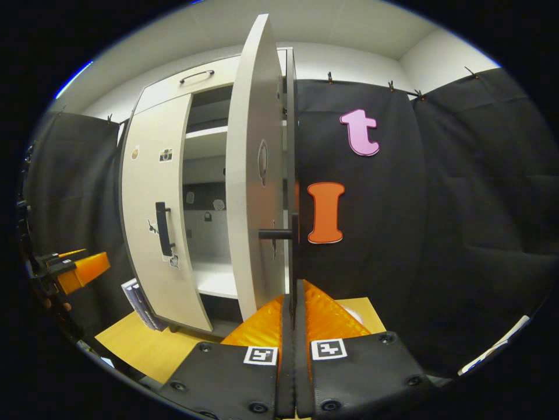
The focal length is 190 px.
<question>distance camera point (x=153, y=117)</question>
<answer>Point (x=153, y=117) sits about 43 cm away.</answer>
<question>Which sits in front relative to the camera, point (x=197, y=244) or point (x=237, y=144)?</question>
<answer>Looks like point (x=237, y=144).</answer>
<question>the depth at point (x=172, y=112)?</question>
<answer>Maybe 42 cm.</answer>
